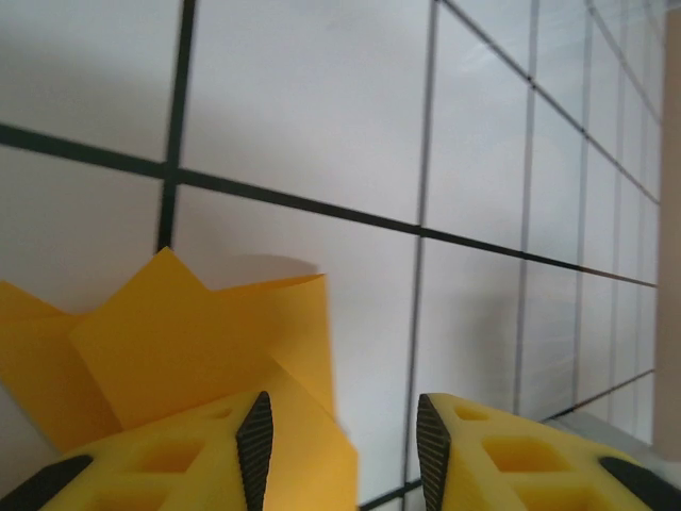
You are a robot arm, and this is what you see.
The distance from the camera to the surface at (x=593, y=143) comes out to 326 mm.
Checking the surface at (x=183, y=152) against the surface at (x=557, y=372), the one with less depth is the surface at (x=183, y=152).
In camera coordinates, the surface at (x=437, y=187) has a depth of 175 mm.
Out of the surface at (x=170, y=158) and the surface at (x=446, y=343), the one further from the camera is the surface at (x=446, y=343).
The surface at (x=170, y=158) and the surface at (x=116, y=169) are 13 mm apart.
The distance between the lens and the surface at (x=116, y=169) is 90 mm.
A string stretched from the surface at (x=446, y=343) to the surface at (x=593, y=143) would measure 246 mm.
